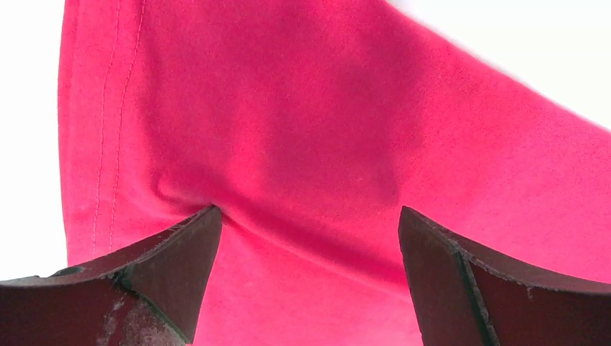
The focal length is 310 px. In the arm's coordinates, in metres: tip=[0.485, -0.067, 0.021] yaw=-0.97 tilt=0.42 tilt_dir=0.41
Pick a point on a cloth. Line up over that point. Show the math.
Cloth: at (295, 112)
Where the gripper would land: (307, 208)
Error right in the image ≈ -0.005 m
Error up in the image ≈ 0.047 m
Image right, in the arm's axes = (cos(yaw), sin(yaw)) = (cos(-0.97), sin(-0.97)) = (0.565, -0.825)
Image up, in the arm's axes = (-sin(yaw), cos(yaw)) = (0.825, 0.565)
Move = error right × image right + error up × image up = -0.005 × (0.565, -0.825) + 0.047 × (0.825, 0.565) = (0.036, 0.031) m
Goal = tip + move = (0.485, -0.067) + (0.036, 0.031) = (0.521, -0.036) m
Distance to move = √(0.036² + 0.031²) = 0.048 m
Lined up before the move (within 0.02 m)? 0.048 ≥ 0.02, so no
